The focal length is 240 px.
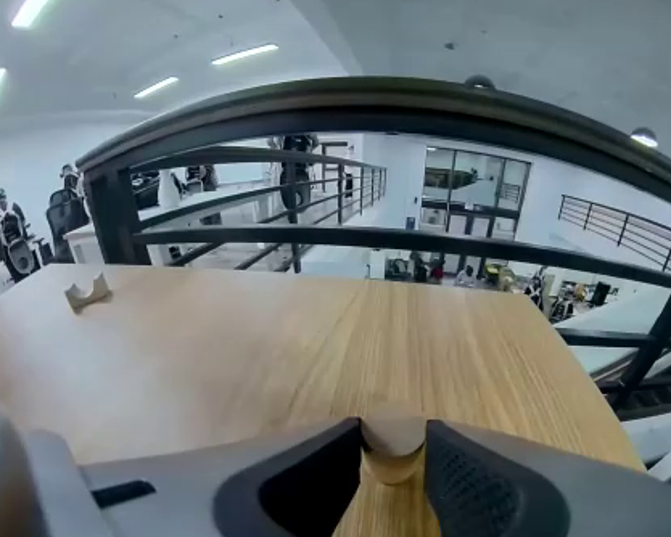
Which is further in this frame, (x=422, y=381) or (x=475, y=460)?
(x=422, y=381)

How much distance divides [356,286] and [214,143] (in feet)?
1.173

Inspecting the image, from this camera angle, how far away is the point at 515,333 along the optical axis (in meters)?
0.184

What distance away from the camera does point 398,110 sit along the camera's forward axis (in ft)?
1.015

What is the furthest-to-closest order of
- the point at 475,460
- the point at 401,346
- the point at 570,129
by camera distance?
1. the point at 570,129
2. the point at 401,346
3. the point at 475,460

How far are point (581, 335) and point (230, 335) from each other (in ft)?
2.023

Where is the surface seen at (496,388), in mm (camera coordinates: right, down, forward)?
(111, 84, 132)

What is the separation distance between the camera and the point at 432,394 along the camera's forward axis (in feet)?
0.453

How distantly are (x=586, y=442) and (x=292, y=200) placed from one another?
1.865 meters

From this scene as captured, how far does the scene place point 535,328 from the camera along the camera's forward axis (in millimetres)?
187

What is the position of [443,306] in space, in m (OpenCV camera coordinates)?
(0.114, 0.039, 0.239)

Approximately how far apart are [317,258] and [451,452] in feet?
7.220

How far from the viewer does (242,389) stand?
0.518 feet

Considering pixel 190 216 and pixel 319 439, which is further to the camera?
pixel 190 216

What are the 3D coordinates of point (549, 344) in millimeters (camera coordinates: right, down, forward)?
(198, 67, 162)

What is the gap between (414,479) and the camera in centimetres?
9.7

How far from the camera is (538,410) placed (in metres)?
0.107

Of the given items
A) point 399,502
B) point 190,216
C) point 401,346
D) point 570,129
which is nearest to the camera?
point 399,502

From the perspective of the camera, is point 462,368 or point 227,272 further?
point 227,272

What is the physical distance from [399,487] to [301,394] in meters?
0.086

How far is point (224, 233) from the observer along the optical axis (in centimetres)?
49.5

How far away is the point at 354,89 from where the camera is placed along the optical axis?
31.3 cm
